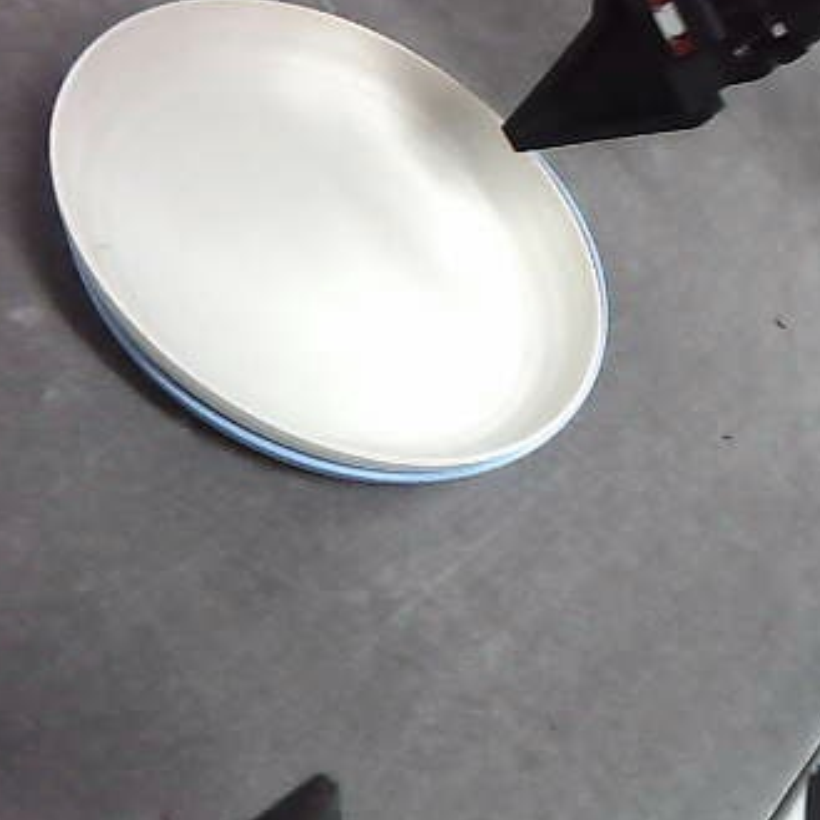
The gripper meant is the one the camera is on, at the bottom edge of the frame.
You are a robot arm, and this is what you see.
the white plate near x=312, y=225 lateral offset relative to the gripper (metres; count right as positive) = -0.103
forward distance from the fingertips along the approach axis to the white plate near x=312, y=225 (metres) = 0.345
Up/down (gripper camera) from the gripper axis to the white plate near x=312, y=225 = up
